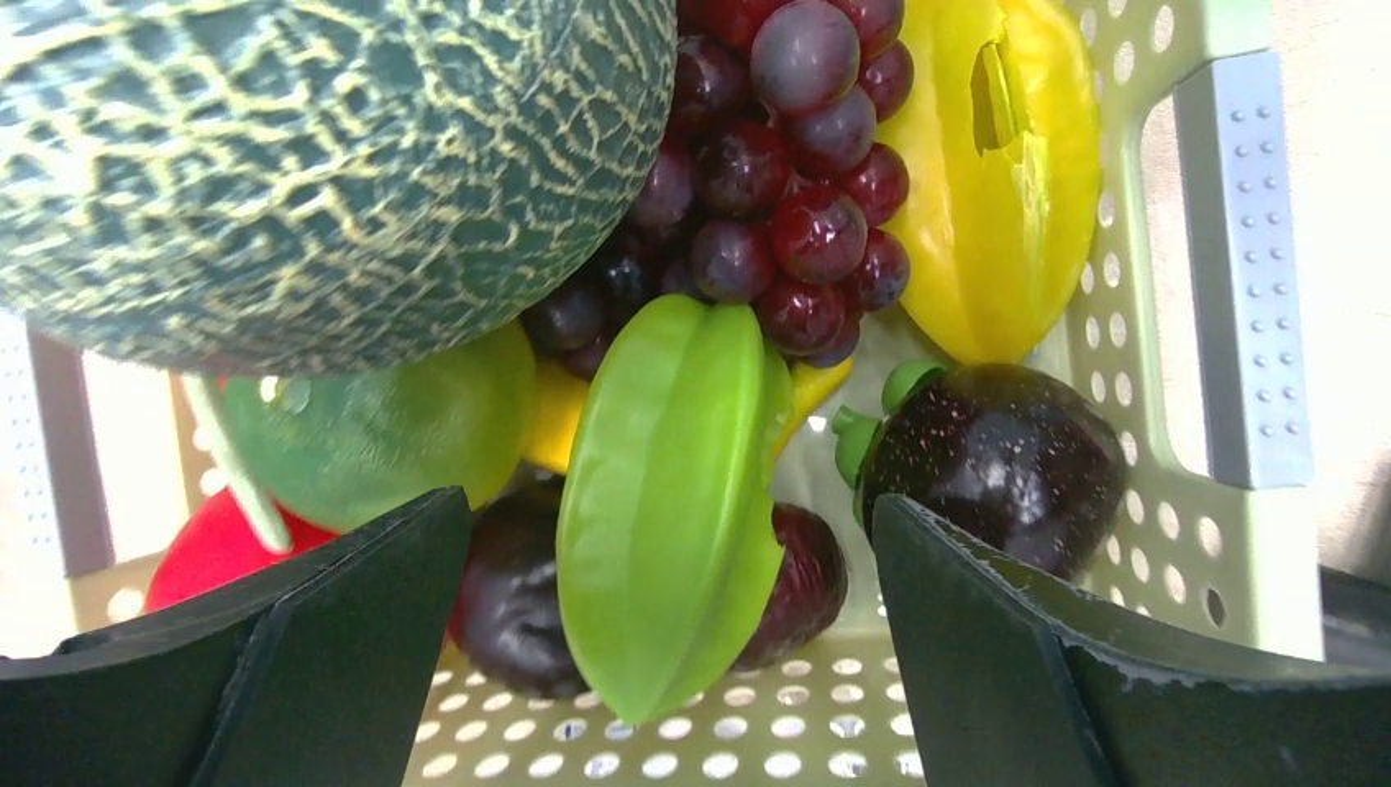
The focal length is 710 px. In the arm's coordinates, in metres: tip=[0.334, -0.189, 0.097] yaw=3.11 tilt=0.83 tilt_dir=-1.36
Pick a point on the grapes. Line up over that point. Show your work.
Grapes: at (768, 192)
Where the gripper would land: (668, 514)
Offset right in the picture ≈ 0.019 m
Offset up in the picture ≈ 0.068 m
Picture right, in the arm's axes = (cos(yaw), sin(yaw)) = (cos(3.11), sin(3.11)) = (-1.000, 0.032)
Picture up, in the arm's axes = (-sin(yaw), cos(yaw)) = (-0.032, -1.000)
Move = offset right · picture right + offset up · picture up = 0.019 · (-1.000, 0.032) + 0.068 · (-0.032, -1.000) = (-0.021, -0.067) m
Target = tip + move = (0.334, -0.189) + (-0.021, -0.067) = (0.313, -0.256) m
Distance to move = √((-0.021)² + (-0.067)²) = 0.070 m
Already lined up (within 0.02 m)? 0.070 ≥ 0.02, so no
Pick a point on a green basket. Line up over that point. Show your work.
Green basket: at (1149, 494)
Where the gripper would land: (668, 514)
Offset right in the picture ≈ 0.105 m
Offset up in the picture ≈ 0.002 m
Picture right, in the arm's axes = (cos(yaw), sin(yaw)) = (cos(3.11), sin(3.11)) = (-1.000, 0.032)
Picture up, in the arm's axes = (-sin(yaw), cos(yaw)) = (-0.032, -1.000)
Move = offset right · picture right + offset up · picture up = 0.105 · (-1.000, 0.032) + 0.002 · (-0.032, -1.000) = (-0.105, 0.001) m
Target = tip + move = (0.334, -0.189) + (-0.105, 0.001) = (0.229, -0.188) m
Distance to move = √((-0.105)² + 0.001²) = 0.105 m
Already lined up (within 0.02 m)? 0.105 ≥ 0.02, so no
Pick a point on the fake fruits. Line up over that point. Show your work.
Fake fruits: at (1003, 179)
Where the gripper would land: (668, 514)
Offset right in the picture ≈ 0.070 m
Offset up in the picture ≈ 0.075 m
Picture right, in the arm's axes = (cos(yaw), sin(yaw)) = (cos(3.11), sin(3.11)) = (-1.000, 0.032)
Picture up, in the arm's axes = (-sin(yaw), cos(yaw)) = (-0.032, -1.000)
Move = offset right · picture right + offset up · picture up = 0.070 · (-1.000, 0.032) + 0.075 · (-0.032, -1.000) = (-0.072, -0.073) m
Target = tip + move = (0.334, -0.189) + (-0.072, -0.073) = (0.262, -0.262) m
Distance to move = √((-0.072)² + (-0.073)²) = 0.103 m
Already lined up (within 0.02 m)? 0.103 ≥ 0.02, so no
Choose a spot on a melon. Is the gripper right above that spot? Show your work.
Melon: at (328, 163)
Where the gripper would land: (668, 514)
Offset right in the picture ≈ -0.013 m
Offset up in the picture ≈ 0.051 m
Picture right, in the arm's axes = (cos(yaw), sin(yaw)) = (cos(3.11), sin(3.11)) = (-1.000, 0.032)
Picture up, in the arm's axes = (-sin(yaw), cos(yaw)) = (-0.032, -1.000)
Move = offset right · picture right + offset up · picture up = -0.013 · (-1.000, 0.032) + 0.051 · (-0.032, -1.000) = (0.011, -0.051) m
Target = tip + move = (0.334, -0.189) + (0.011, -0.051) = (0.345, -0.240) m
Distance to move = √(0.011² + (-0.051)²) = 0.052 m
Lined up (within 0.02 m)? 0.052 ≥ 0.02, so no
